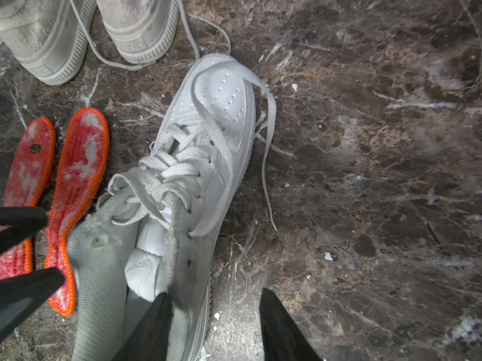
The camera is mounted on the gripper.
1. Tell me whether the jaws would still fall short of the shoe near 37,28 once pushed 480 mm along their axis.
No.
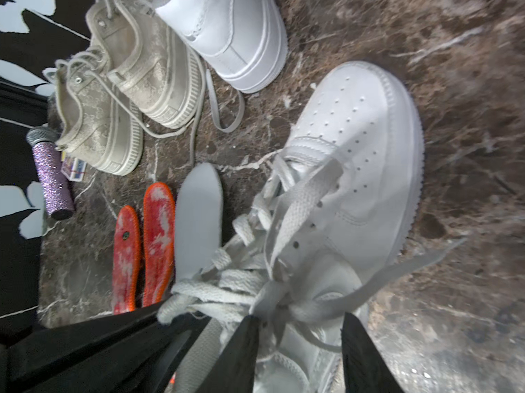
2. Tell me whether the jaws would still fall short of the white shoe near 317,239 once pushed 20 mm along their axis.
Yes.
